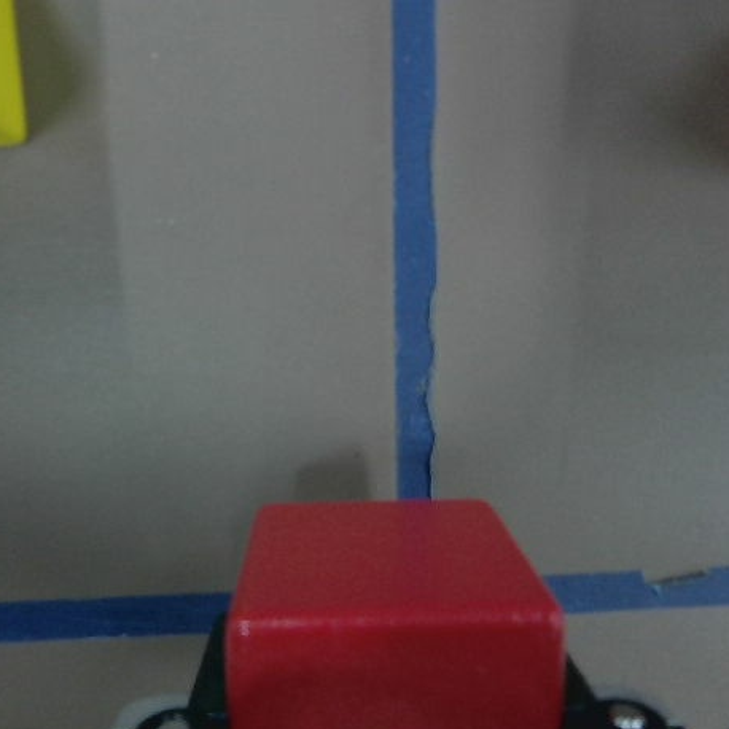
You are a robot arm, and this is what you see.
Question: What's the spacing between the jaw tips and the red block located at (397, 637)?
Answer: 5.4 centimetres.

